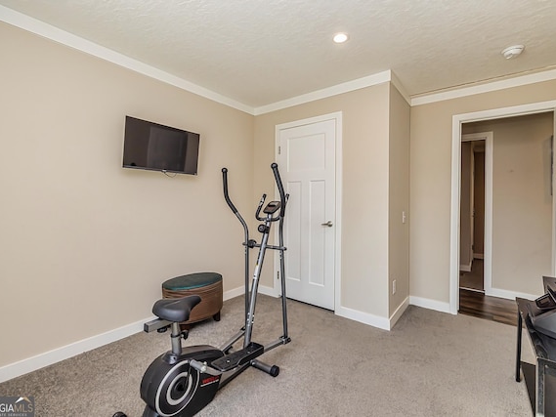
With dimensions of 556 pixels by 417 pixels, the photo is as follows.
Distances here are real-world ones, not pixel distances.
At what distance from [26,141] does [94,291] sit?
1201 mm

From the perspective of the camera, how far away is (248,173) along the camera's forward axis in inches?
145

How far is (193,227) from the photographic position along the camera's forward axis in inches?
120

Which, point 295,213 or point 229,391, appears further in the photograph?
point 295,213

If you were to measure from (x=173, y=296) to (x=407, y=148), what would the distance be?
2905mm

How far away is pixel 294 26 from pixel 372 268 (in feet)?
7.16

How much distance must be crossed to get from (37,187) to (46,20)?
115 centimetres

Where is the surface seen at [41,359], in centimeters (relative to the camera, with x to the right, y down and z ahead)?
(-166, 107, 202)

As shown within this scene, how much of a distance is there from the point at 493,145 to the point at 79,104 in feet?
14.9

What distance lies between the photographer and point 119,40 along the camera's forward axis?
2199 mm

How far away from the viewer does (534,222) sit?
329 cm

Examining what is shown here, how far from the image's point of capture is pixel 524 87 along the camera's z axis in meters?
2.61

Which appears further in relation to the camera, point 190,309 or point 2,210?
point 2,210

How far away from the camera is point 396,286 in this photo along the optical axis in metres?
2.86

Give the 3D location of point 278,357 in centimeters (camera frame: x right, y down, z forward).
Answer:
(1, 114, 214)

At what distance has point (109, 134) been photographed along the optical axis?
236cm

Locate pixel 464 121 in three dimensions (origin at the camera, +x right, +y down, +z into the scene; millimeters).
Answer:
(1982, -922, 2915)

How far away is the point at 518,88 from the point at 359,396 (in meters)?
3.08

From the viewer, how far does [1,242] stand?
74.0 inches

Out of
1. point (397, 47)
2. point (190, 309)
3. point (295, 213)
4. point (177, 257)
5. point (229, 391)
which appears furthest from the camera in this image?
point (295, 213)

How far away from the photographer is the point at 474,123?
3.63m

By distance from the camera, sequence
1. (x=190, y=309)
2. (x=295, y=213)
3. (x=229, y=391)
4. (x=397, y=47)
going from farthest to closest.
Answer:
(x=295, y=213)
(x=397, y=47)
(x=229, y=391)
(x=190, y=309)

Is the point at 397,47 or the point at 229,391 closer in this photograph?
the point at 229,391
